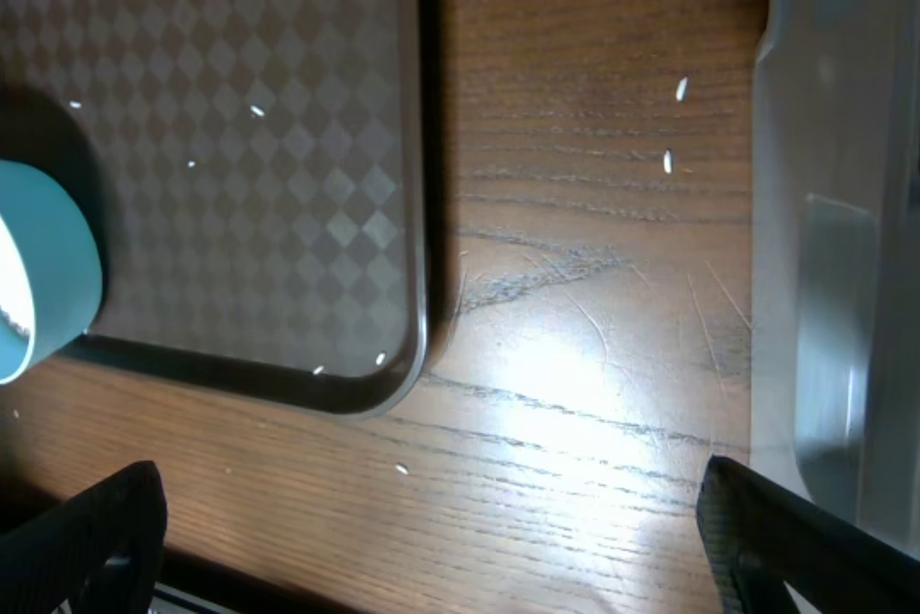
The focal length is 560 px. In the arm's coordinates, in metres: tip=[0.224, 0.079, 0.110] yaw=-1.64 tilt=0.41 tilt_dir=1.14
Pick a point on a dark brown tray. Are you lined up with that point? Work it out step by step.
Dark brown tray: at (215, 116)
Where the gripper would land: (565, 311)
Offset right in the image ≈ -0.154 m
Offset up in the image ≈ 0.071 m
Image right, in the arm's axes = (cos(yaw), sin(yaw)) = (cos(-1.64), sin(-1.64)) = (-0.069, -0.998)
Image up, in the arm's axes = (-sin(yaw), cos(yaw)) = (0.998, -0.069)
Move = offset right × image right + offset up × image up = -0.154 × (-0.069, -0.998) + 0.071 × (0.998, -0.069) = (0.081, 0.149) m
Target = tip + move = (0.224, 0.079) + (0.081, 0.149) = (0.305, 0.228) m
Distance to move = √(0.081² + 0.149²) = 0.170 m
Lined up (within 0.02 m)? 0.170 ≥ 0.02, so no
